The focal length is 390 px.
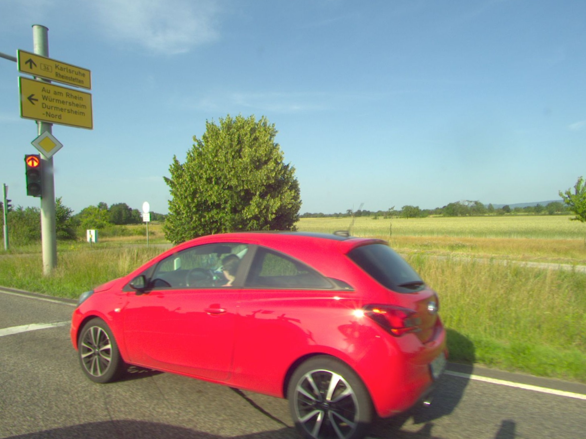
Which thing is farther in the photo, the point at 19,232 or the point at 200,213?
the point at 19,232

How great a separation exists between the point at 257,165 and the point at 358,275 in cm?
1728

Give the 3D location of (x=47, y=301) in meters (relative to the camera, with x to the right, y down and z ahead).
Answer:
(-5.14, 1.66, 8.25)

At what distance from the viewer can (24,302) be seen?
27.1 feet

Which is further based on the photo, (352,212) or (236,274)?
(352,212)

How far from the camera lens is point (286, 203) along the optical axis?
19576 millimetres

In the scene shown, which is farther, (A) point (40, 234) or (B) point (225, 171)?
(A) point (40, 234)

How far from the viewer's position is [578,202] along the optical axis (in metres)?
22.2

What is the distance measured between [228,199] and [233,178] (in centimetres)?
102

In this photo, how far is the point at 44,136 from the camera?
11.5 metres

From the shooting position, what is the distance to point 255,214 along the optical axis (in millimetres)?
18559

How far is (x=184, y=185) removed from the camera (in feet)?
61.1

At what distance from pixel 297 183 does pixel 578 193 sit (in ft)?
54.3

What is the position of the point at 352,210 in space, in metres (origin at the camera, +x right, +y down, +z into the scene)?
(5.06, -0.73, 33.54)

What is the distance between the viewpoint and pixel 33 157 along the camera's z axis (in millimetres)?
11286

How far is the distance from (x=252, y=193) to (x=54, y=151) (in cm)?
914

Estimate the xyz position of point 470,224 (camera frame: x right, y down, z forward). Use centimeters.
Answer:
(2516, 64, 5583)

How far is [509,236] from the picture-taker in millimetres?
41477

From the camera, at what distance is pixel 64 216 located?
106 ft

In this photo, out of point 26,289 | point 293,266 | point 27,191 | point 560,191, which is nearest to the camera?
point 293,266

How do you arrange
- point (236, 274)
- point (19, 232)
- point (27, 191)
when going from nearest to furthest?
point (236, 274) < point (27, 191) < point (19, 232)

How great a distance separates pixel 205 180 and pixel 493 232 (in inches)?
1394

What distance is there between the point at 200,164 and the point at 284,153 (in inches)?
164
